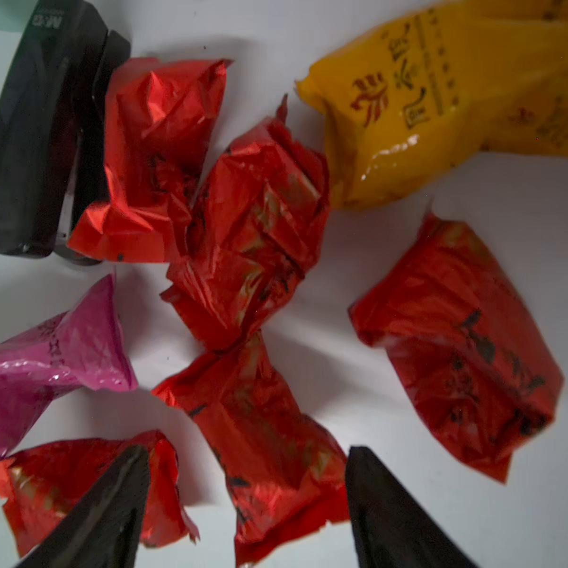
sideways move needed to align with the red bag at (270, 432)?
Should be 0.4 inches right.
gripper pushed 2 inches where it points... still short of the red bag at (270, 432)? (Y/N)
N.
